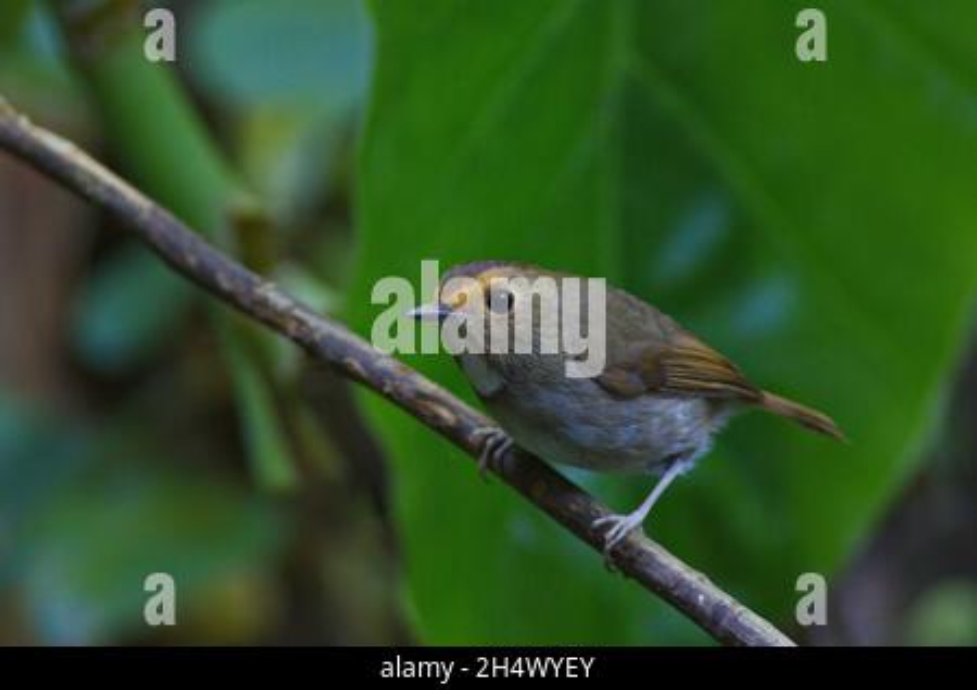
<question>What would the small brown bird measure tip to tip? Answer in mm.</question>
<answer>Roughly 108 mm.</answer>
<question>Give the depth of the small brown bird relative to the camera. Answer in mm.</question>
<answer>Roughly 589 mm.</answer>
